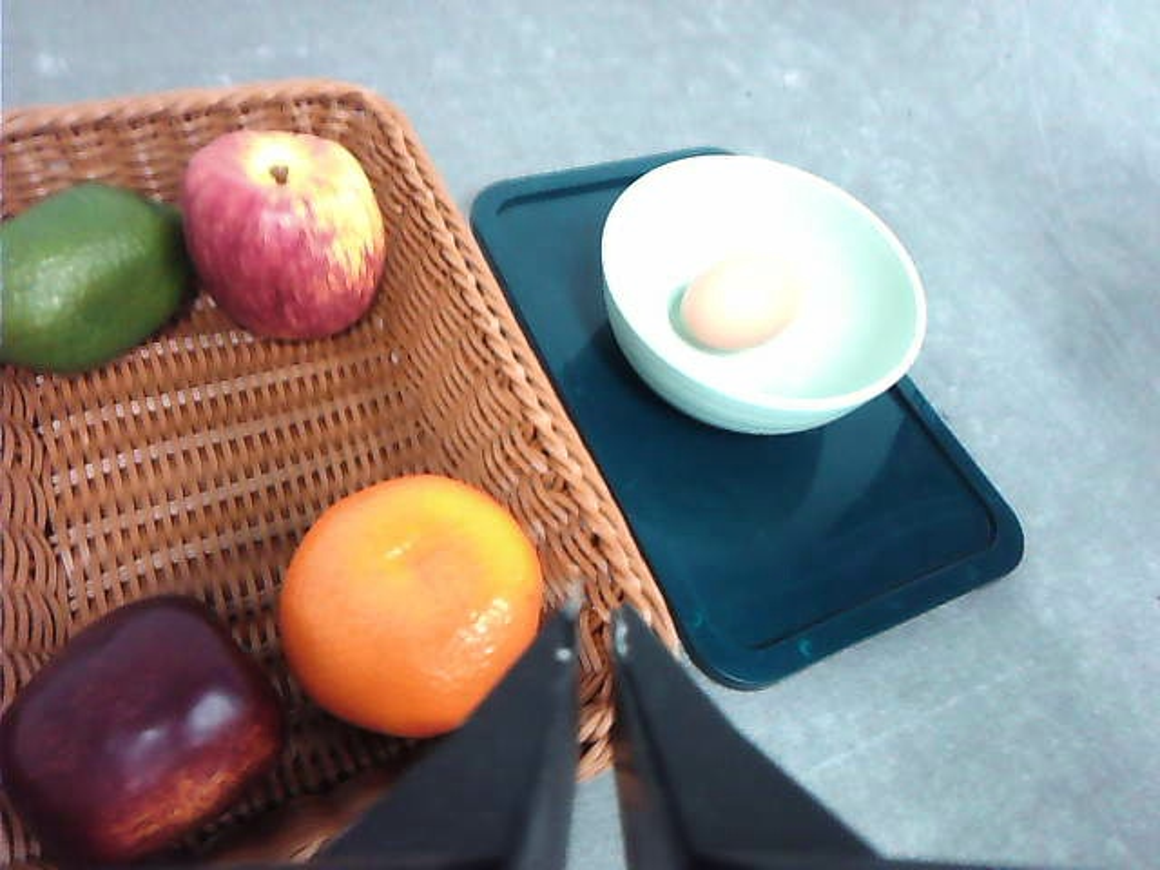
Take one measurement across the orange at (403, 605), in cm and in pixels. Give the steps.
Actual span ≈ 7.5 cm
Edges: (321, 705), (492, 498)
Span in the image = √((492 - 321)² + (705 - 498)²) = 268 px
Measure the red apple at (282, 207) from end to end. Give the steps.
Actual span ≈ 7.5 cm
Edges: (282, 133), (282, 336)
Span in the image = 336 - 133 = 203 px
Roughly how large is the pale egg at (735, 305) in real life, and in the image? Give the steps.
Actual span ≈ 5.5 cm
Edges: (684, 331), (794, 276)
Span in the image = √((794 - 684)² + (331 - 276)²) = 123 px
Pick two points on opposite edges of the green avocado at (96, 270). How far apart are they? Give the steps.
Actual span ≈ 6.4 cm
Edges: (96, 183), (96, 365)
Span in the image = 365 - 183 = 182 px
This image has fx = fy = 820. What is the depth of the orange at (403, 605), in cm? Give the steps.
Distance from the camera = focal length × actual span / span in the image = 820 × 7.5 / 268 = 22.9 cm
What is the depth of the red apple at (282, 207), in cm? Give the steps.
Distance from the camera = focal length × actual span / span in the image = 820 × 7.5 / 203 = 30.3 cm
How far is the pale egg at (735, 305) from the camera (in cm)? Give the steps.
Distance from the camera = focal length × actual span / span in the image = 820 × 5.5 / 123 = 36.7 cm
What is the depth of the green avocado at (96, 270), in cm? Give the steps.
Distance from the camera = focal length × actual span / span in the image = 820 × 6.4 / 182 = 28.8 cm
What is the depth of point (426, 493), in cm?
24.7
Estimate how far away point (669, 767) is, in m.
0.082
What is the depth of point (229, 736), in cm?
20.9
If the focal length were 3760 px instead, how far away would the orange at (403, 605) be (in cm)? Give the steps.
Distance from the camera = focal length × actual span / span in the image = 3760 × 7.5 / 268 = 105.2 cm
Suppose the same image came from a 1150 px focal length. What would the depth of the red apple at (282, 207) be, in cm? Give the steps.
Distance from the camera = focal length × actual span / span in the image = 1150 × 7.5 / 203 = 42.5 cm
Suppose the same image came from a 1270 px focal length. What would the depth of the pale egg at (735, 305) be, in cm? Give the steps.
Distance from the camera = focal length × actual span / span in the image = 1270 × 5.5 / 123 = 56.8 cm
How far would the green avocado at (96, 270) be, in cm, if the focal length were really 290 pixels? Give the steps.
Distance from the camera = focal length × actual span / span in the image = 290 × 6.4 / 182 = 10.2 cm
